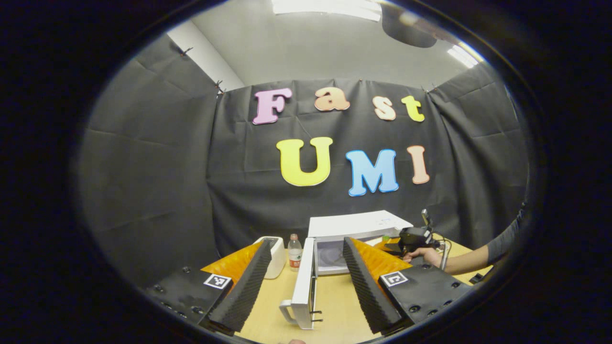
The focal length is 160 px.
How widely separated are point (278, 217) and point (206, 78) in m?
1.395

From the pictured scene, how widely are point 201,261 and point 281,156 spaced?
93.6cm

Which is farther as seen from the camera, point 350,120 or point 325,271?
point 350,120

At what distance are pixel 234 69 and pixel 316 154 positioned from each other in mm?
2611

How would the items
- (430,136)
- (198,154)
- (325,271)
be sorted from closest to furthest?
1. (325,271)
2. (198,154)
3. (430,136)

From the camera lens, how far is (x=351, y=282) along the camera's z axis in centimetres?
48.0

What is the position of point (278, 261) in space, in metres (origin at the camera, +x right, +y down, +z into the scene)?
(-0.127, 0.439, 0.574)

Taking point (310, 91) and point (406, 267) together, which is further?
point (310, 91)

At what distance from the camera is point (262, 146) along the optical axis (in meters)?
0.955

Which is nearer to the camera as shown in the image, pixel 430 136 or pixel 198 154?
pixel 198 154

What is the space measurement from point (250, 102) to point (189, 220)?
104.8 centimetres

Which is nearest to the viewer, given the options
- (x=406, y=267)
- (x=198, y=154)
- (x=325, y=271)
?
(x=406, y=267)

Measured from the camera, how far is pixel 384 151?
963 mm

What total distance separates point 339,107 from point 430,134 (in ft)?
2.797

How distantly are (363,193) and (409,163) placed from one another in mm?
451

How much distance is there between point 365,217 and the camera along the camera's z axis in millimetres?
697

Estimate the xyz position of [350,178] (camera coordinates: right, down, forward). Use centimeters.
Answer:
(27.8, 2.7, 94.2)

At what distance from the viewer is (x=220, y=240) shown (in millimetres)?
831

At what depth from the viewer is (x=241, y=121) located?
990mm

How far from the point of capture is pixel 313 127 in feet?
3.269

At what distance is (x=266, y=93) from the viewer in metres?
1.050

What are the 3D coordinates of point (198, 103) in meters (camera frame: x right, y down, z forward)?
(-0.789, -0.590, 0.787)

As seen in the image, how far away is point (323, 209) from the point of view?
2.959ft
